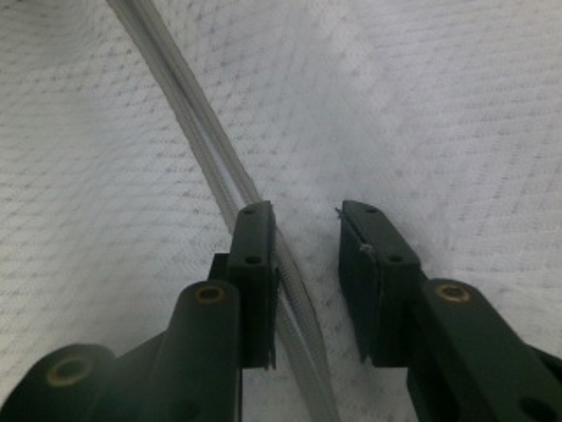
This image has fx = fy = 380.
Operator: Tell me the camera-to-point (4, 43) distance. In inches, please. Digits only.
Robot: 6.9
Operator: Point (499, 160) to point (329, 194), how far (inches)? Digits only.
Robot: 2.3
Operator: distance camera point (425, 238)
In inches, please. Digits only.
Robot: 4.7
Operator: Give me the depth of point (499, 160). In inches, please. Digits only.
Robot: 5.0
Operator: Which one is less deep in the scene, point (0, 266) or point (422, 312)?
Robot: point (422, 312)
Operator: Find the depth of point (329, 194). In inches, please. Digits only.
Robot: 4.8
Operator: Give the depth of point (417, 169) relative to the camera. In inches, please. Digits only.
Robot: 5.1
